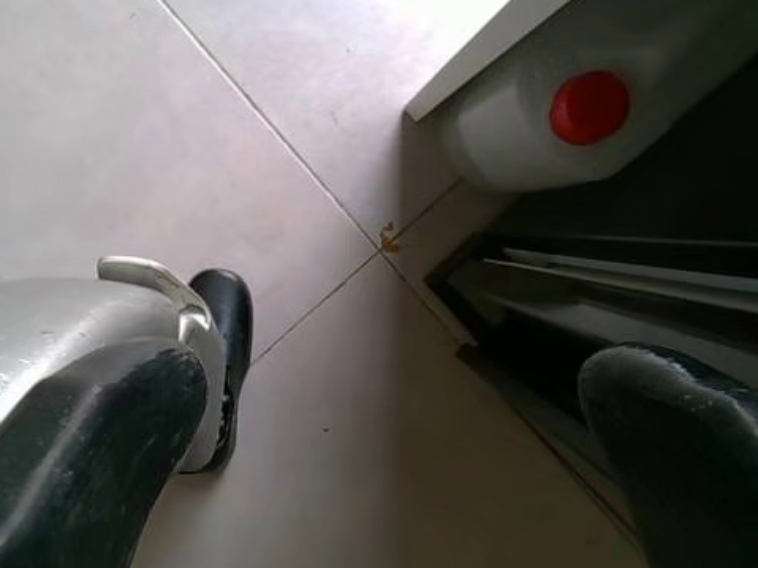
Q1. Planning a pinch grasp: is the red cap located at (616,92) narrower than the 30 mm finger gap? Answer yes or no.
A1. No

